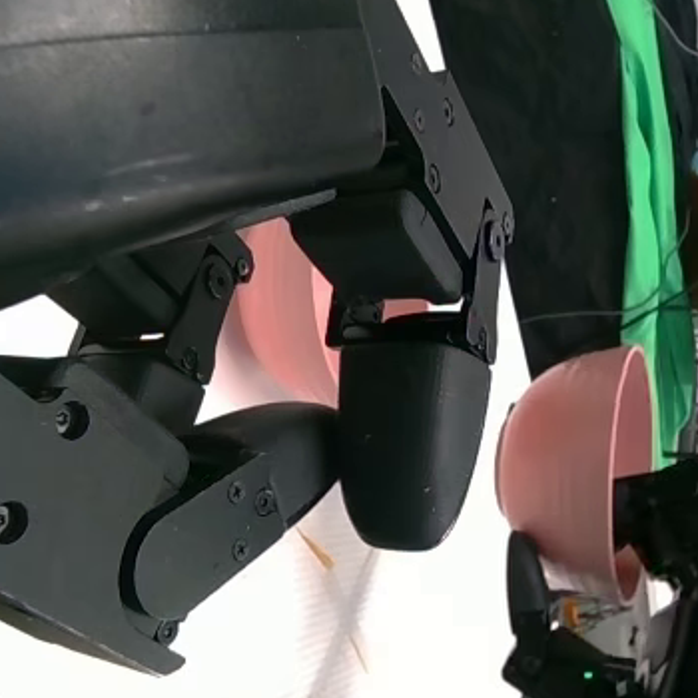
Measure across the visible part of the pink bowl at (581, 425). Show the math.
True size ≈ 9.5 cm
Edge pixels: (564, 569), (584, 355)
Size in pixels = sqrt((584 - 564)^2 + (569 - 355)^2) = 215 px
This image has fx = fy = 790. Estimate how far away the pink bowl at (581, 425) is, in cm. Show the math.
Depth = focal length * true size / size in pixels = 790 * 9.5 / 215 = 34.9 cm
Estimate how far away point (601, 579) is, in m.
0.305
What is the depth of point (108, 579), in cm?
9.3
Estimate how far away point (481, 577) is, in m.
0.653
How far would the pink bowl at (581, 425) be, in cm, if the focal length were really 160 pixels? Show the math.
Depth = focal length * true size / size in pixels = 160 * 9.5 / 215 = 7.1 cm
